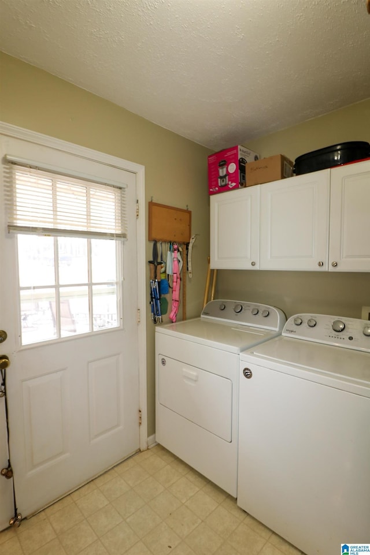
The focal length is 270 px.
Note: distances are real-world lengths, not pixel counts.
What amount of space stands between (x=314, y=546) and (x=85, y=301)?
1718 mm

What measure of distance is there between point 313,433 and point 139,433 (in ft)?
4.29

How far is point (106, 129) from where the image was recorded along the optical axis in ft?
5.60

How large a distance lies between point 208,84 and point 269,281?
1436 millimetres

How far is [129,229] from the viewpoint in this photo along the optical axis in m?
1.86

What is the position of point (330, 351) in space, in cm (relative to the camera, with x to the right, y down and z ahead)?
(82, 41, 149)

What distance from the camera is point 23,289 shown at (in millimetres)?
1420

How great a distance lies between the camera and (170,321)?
84.9 inches

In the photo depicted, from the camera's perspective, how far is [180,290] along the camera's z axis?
2232 mm

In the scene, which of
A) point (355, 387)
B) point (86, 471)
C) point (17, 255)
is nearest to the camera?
point (355, 387)

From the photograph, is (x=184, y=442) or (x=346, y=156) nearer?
(x=346, y=156)

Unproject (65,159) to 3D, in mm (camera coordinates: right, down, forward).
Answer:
(-692, -687, 1546)

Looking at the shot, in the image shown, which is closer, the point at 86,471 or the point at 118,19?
the point at 118,19

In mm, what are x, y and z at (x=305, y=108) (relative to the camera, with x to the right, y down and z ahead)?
(806, -1128, 1783)

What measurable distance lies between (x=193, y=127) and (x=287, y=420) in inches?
79.7

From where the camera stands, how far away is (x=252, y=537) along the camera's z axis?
1386 mm

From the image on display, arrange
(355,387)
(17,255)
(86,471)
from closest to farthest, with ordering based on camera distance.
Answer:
(355,387), (17,255), (86,471)

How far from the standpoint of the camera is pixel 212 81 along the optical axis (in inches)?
59.5

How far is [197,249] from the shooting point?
7.79 feet

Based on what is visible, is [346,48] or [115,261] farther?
[115,261]

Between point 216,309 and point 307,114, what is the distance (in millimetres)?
1573

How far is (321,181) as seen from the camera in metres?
1.58

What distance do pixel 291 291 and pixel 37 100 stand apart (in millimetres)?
2024
